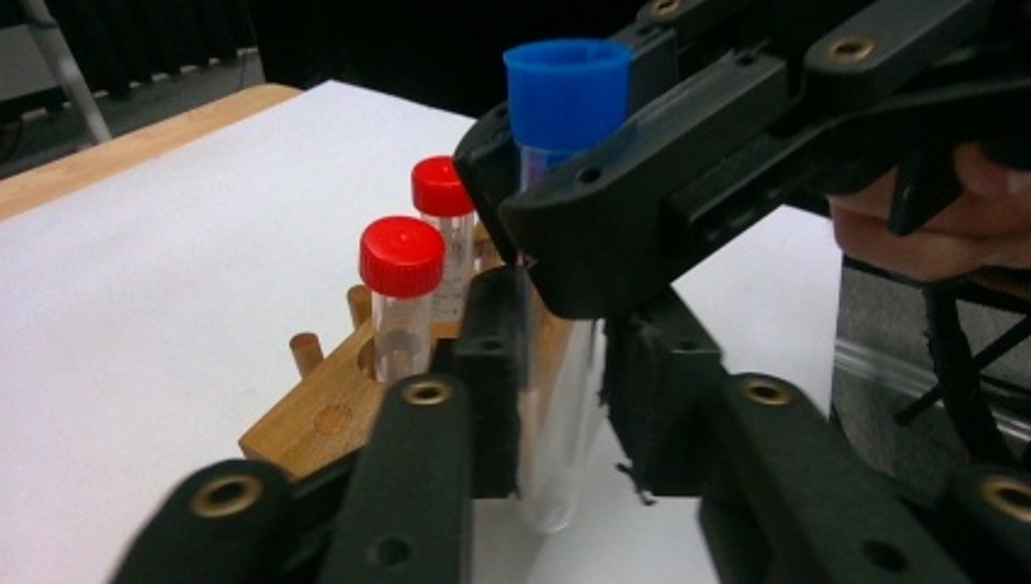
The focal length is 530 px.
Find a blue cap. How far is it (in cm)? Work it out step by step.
Position in the image: (589, 66)
Endpoints: (509, 96), (626, 96)
Apparent span = 626 - 509 = 117 px
Physical span: about 1.4 cm
Depth = focal length * physical span / apparent span = 530 * 1.4 / 117 = 6.3 cm
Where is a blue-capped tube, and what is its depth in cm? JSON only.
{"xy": [560, 110], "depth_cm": 6.3}
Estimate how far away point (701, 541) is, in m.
0.213
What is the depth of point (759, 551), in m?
0.063
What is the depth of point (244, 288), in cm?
30.8
